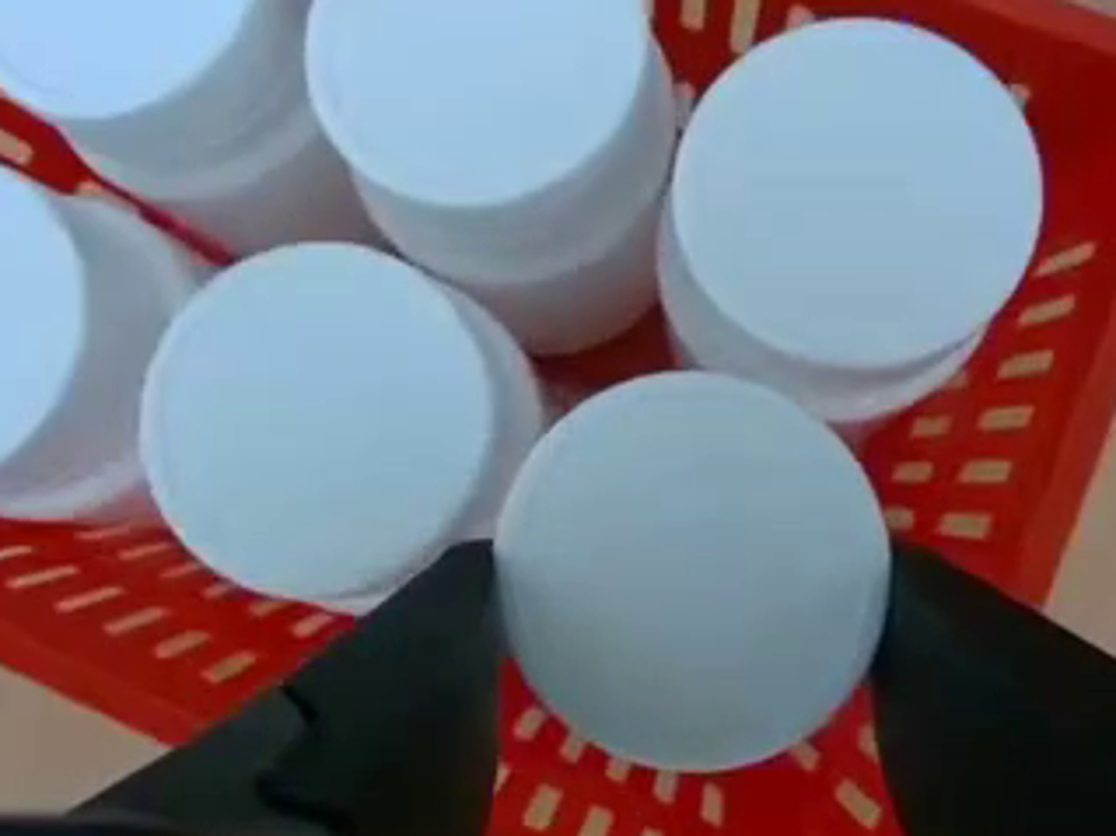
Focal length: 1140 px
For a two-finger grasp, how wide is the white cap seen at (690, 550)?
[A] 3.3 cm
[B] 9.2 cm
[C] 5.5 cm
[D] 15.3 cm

A

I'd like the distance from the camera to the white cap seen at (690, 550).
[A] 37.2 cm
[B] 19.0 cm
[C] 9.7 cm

C

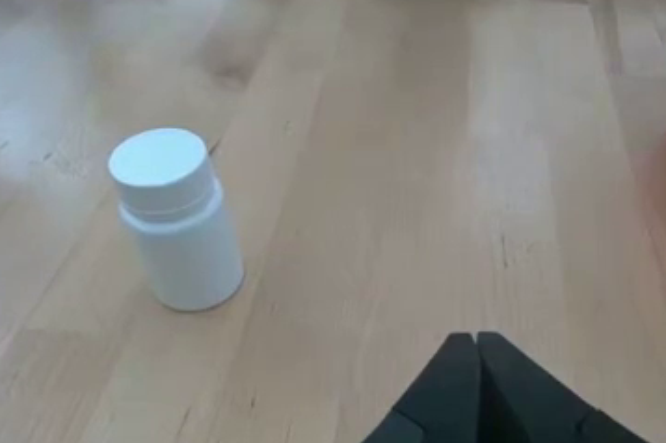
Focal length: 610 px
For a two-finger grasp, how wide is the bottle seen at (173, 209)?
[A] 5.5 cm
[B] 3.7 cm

B

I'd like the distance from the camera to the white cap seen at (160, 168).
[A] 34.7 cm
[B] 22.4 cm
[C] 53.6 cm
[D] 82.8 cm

B

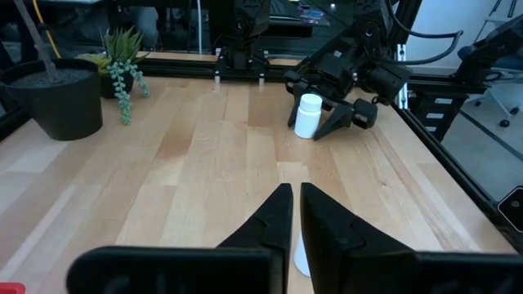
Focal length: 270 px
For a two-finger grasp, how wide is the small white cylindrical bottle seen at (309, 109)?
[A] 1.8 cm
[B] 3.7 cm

B

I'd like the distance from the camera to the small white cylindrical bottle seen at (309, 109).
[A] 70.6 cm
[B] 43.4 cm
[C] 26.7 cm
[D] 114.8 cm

B

